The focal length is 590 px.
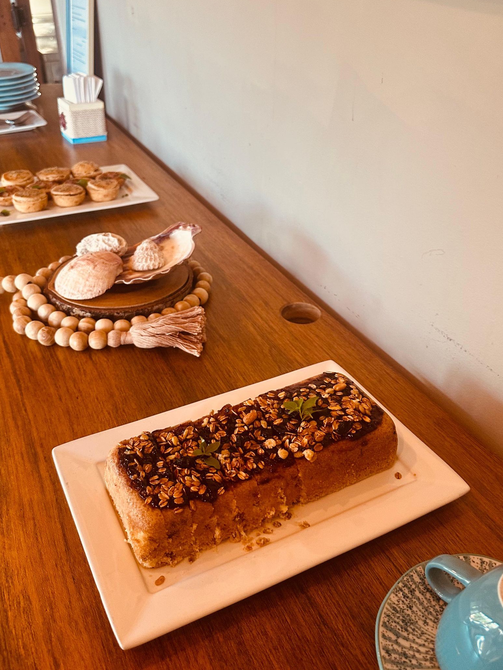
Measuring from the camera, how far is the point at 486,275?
2.29 feet

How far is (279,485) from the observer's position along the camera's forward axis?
0.60 meters

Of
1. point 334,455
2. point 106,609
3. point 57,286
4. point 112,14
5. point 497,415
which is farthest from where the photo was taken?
point 112,14

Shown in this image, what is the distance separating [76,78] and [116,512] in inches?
51.2

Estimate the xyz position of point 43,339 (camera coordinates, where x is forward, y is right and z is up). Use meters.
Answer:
(0.85, -0.31, -0.01)

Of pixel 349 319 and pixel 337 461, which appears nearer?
pixel 337 461

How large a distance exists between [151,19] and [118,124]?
488mm

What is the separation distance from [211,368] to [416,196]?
36 centimetres

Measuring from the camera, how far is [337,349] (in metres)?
0.88

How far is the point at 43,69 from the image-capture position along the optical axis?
2578 millimetres

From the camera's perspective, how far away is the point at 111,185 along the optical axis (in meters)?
1.21

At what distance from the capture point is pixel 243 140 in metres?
1.16

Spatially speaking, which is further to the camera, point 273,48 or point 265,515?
point 273,48

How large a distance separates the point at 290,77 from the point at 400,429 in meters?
0.60

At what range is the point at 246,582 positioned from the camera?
543mm

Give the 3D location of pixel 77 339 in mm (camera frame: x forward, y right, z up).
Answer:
(848, -254, -6)

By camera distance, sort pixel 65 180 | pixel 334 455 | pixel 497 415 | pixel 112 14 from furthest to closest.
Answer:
pixel 112 14, pixel 65 180, pixel 497 415, pixel 334 455

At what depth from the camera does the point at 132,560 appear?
1.83 ft

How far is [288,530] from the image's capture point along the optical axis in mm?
599

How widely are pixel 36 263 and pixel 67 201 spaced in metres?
0.19

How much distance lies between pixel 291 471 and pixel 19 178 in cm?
93

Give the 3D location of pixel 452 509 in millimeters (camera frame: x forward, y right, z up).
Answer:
(651, 219, -190)

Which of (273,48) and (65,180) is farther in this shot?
(65,180)
